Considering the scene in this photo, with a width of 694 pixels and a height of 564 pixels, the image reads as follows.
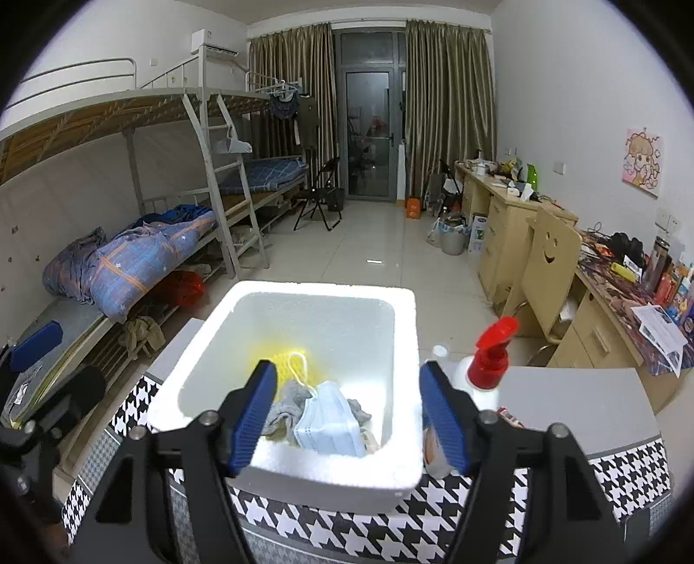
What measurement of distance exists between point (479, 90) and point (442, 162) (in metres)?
1.303

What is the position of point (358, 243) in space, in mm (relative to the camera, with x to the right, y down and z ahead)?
(109, -497, 2489)

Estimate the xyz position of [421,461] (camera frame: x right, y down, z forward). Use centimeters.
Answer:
(3.8, 8.5, 11.4)

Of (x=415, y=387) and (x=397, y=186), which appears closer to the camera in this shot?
(x=415, y=387)

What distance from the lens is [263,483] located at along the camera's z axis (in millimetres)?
147

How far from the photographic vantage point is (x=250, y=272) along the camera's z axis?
208.6 centimetres

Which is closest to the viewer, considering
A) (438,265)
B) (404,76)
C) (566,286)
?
(566,286)

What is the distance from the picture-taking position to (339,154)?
3319 mm

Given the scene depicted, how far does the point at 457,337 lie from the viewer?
1.457 m

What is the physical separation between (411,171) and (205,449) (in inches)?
139.60

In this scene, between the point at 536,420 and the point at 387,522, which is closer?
the point at 387,522

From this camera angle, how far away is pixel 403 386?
0.155 meters

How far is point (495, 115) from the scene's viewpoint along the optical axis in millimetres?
2406

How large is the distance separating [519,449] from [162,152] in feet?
9.781

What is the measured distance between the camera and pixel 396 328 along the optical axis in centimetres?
19.9

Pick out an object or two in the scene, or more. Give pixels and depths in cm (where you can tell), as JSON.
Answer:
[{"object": "light blue face mask", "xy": [329, 423], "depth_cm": 20.2}, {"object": "grey cloth", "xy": [282, 405]}, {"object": "smaller clear bottle", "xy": [439, 352]}, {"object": "white foam box", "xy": [404, 330], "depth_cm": 19.6}, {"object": "houndstooth cloth", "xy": [625, 477]}]

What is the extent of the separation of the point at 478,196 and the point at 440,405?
2440mm

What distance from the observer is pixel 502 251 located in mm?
1440
